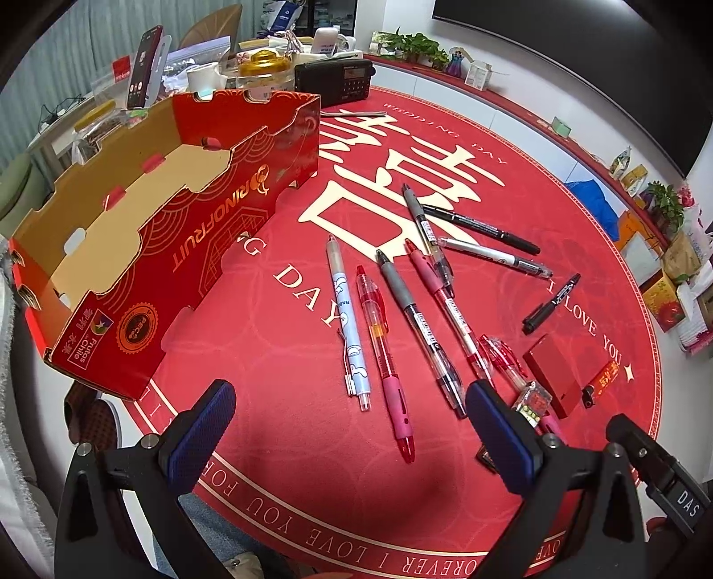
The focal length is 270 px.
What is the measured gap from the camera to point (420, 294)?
210mm

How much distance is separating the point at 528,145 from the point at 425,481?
1.742m

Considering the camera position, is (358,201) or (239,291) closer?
(239,291)

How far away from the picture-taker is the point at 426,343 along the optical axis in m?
0.181

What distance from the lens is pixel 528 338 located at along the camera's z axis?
0.652ft

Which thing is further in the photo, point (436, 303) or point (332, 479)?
point (436, 303)

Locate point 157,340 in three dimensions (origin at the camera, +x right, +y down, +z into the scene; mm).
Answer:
(-131, 25, 152)

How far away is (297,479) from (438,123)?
544mm

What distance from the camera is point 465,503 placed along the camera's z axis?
133 mm

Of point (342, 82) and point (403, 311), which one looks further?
point (342, 82)

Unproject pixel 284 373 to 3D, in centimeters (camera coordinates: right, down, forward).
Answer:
(-4.2, 4.5, 17.1)

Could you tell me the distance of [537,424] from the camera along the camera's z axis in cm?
15.9

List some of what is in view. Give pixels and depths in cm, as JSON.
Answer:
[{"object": "box", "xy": [187, 223], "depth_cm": 14.2}, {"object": "pens", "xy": [383, 330], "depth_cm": 18.5}]

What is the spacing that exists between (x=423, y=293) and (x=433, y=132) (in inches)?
13.06

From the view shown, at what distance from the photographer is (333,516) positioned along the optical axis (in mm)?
127

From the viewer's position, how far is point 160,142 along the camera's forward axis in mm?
271

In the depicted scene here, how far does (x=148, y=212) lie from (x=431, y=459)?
13.85 inches

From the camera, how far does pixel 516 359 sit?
0.565 ft
